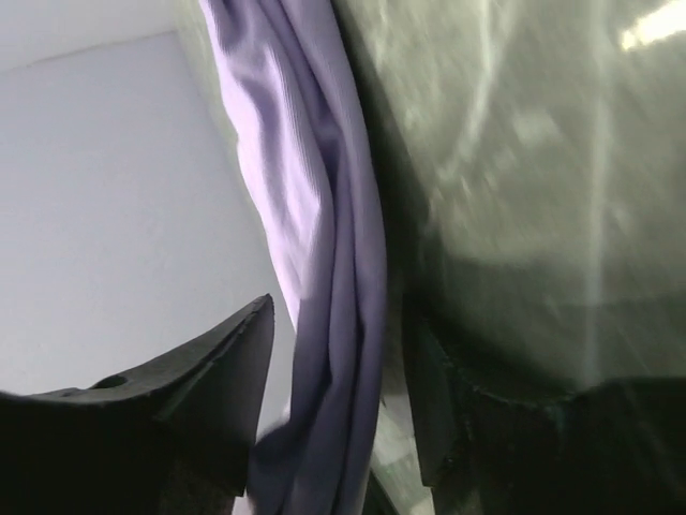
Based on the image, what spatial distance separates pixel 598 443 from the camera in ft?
0.118

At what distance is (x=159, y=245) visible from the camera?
2.429 ft

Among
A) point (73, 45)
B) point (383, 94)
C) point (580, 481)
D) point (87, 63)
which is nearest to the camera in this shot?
point (580, 481)

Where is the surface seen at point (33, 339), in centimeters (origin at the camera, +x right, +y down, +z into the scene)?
(-53.2, 14.1, 69.8)

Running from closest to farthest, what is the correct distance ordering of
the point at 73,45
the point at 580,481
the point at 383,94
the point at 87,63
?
the point at 580,481 → the point at 383,94 → the point at 73,45 → the point at 87,63

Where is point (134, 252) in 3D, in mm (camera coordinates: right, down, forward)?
(-378, -4, 730)

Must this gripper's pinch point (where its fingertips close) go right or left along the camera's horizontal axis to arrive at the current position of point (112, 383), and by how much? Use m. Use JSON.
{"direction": "left", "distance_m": 0.039}

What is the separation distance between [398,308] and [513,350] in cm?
6.7

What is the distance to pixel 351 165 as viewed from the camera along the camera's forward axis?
11.2 cm

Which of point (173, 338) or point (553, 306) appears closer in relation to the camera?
point (553, 306)

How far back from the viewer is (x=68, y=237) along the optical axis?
698mm

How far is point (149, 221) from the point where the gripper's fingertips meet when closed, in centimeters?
68.3

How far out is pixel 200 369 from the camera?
85mm

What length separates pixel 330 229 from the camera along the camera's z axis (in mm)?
116

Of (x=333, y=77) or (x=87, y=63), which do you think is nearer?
(x=333, y=77)

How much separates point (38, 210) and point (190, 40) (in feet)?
1.369

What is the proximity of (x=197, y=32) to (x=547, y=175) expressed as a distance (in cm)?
42.5

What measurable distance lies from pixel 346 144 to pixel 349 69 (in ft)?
0.064

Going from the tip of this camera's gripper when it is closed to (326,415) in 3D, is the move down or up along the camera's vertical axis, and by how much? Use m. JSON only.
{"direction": "down", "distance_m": 0.026}

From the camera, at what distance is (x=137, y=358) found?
750 millimetres

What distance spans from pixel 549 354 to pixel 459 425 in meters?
0.029

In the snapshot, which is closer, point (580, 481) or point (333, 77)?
point (580, 481)

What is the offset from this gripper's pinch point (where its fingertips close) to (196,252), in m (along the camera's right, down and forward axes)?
(-0.274, -0.023, 0.611)

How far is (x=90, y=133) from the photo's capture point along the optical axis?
27.28 inches

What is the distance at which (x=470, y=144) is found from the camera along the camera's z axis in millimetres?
82

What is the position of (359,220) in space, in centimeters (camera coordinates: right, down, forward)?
(0.2, -0.9, 11.4)

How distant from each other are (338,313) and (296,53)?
0.233 feet
